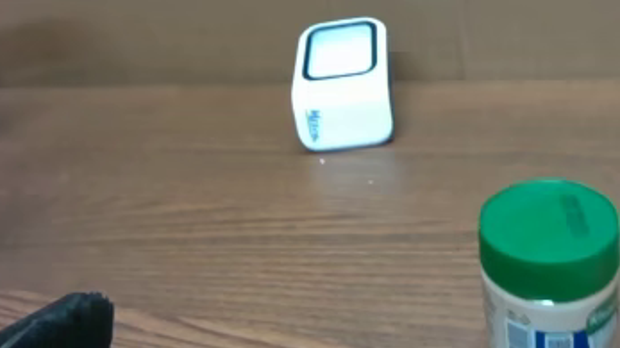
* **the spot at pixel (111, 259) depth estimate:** 47.8cm
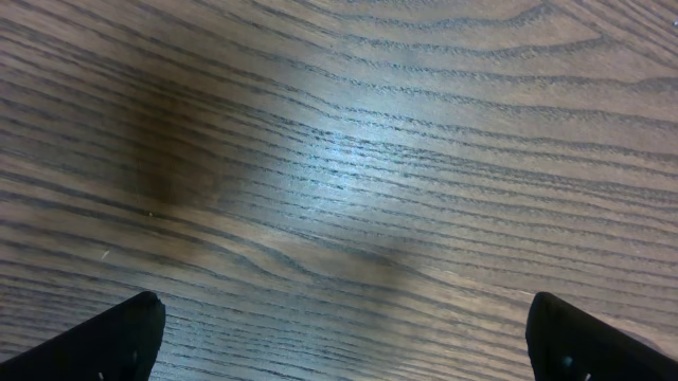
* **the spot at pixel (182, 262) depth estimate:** 12.5cm
